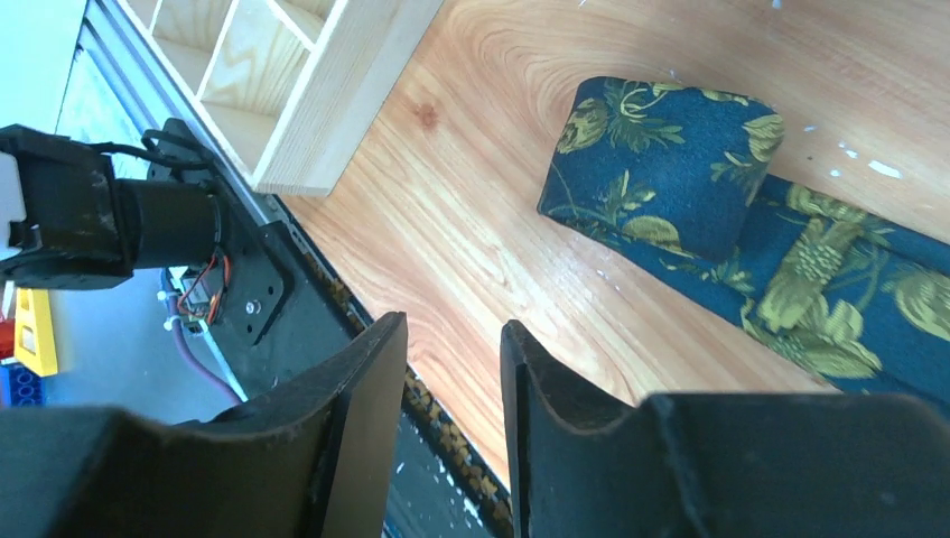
the wooden box at x=285, y=66 fingertip range - 0.242 m
range to the fabric at x=816, y=275 from gripper tips - 0.122 m
